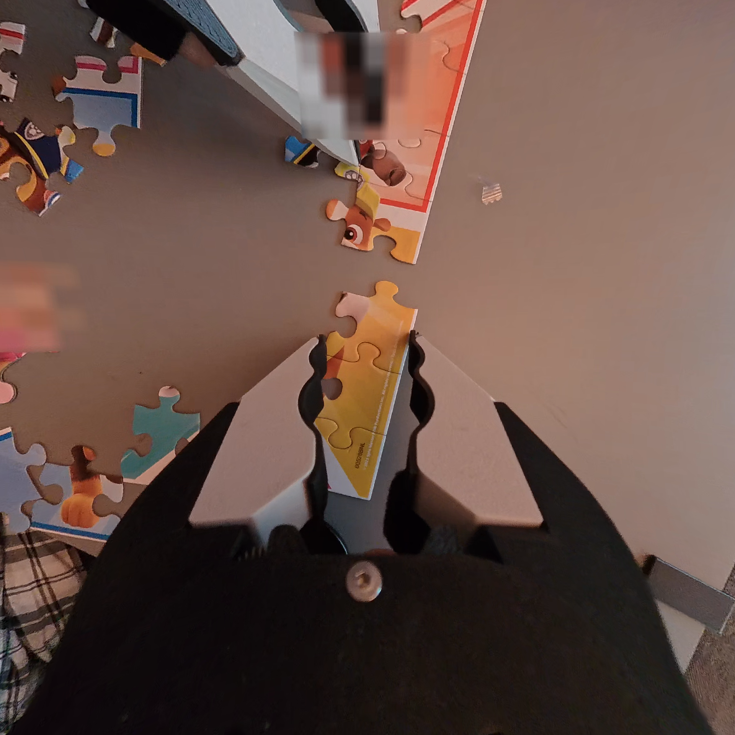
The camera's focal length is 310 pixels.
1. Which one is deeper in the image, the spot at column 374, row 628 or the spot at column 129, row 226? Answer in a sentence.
From the camera's viewpoint, the farther of the spot at column 129, row 226 and the spot at column 374, row 628 is the spot at column 129, row 226.
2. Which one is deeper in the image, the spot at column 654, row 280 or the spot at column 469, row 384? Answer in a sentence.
From the camera's viewpoint, the farther of the spot at column 469, row 384 and the spot at column 654, row 280 is the spot at column 654, row 280.
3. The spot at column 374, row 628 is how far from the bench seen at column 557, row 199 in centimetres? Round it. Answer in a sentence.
The real-world distance between the bench seen at column 557, row 199 and the spot at column 374, row 628 is approximately 19 cm.
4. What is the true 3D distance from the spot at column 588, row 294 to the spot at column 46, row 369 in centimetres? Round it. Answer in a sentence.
The spot at column 588, row 294 and the spot at column 46, row 369 are 28 cm apart.
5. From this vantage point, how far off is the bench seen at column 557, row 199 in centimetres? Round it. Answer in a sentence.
The camera is separated from the bench seen at column 557, row 199 by 16 cm.
